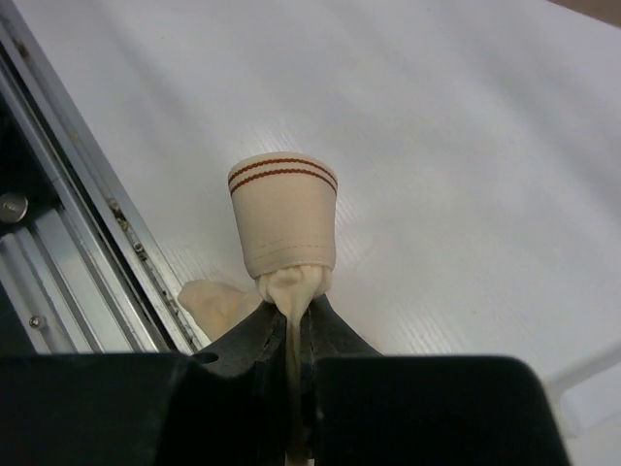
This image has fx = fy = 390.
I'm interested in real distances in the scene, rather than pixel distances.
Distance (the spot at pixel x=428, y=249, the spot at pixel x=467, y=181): 3 inches
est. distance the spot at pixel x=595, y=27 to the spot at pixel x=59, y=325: 22 inches
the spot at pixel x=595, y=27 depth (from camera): 15 inches
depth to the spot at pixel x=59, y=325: 13 inches
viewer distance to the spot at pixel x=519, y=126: 14 inches
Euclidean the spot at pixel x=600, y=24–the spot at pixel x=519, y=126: 5 inches
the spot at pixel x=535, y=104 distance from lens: 14 inches
